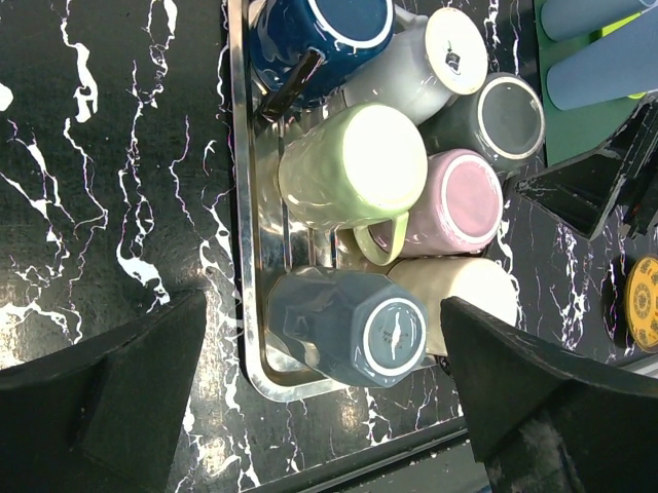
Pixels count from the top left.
### Which side of the dark blue mug at 348,31, right or left in the camera view, faces away from the purple mug at 455,216?
left

### If the photo is cropped starting at the lower edge, would the dark blue mug at 348,31 be removed before the purple mug at 455,216?
no

### Which side border of the image, right or left, has more space between it and the purple mug at 455,216?
left

